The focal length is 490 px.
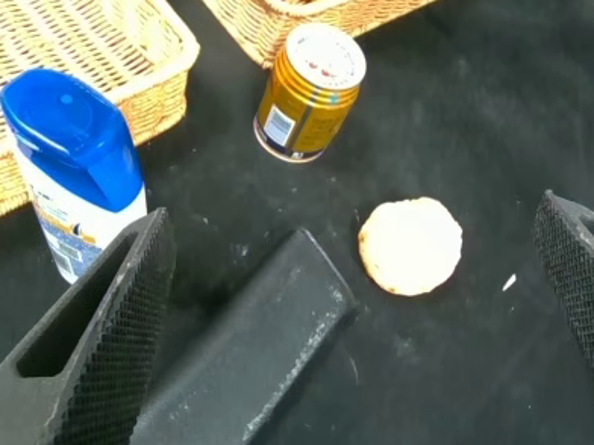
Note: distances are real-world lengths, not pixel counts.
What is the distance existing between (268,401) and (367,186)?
0.202m

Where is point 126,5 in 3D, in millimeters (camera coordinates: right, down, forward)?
(-127, -162, 372)

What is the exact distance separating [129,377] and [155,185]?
279 mm

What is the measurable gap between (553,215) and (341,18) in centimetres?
37.0

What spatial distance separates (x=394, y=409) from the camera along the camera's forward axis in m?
0.339

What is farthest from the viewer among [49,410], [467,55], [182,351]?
[467,55]

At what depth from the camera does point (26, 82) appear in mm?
184

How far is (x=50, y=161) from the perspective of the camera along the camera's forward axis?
18.6 centimetres

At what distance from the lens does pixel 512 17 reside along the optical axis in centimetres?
59.0

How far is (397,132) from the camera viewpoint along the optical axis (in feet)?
1.489

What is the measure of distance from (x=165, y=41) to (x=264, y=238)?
15.8 cm

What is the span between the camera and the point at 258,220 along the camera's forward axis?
1.219ft

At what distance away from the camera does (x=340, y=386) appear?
0.335 meters

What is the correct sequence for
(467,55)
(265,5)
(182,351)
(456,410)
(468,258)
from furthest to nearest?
1. (467,55)
2. (468,258)
3. (265,5)
4. (456,410)
5. (182,351)

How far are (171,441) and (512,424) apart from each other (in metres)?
0.255

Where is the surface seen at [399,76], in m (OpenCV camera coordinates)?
(0.102, -0.145, 0.487)

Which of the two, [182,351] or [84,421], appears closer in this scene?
[84,421]

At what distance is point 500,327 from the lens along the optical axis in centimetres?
39.5

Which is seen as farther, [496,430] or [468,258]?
[468,258]

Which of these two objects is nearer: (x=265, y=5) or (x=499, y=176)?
(x=265, y=5)

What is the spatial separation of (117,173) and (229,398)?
151 mm

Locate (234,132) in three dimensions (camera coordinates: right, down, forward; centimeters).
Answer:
(-5.0, -7.2, 39.9)

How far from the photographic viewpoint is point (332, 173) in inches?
16.21
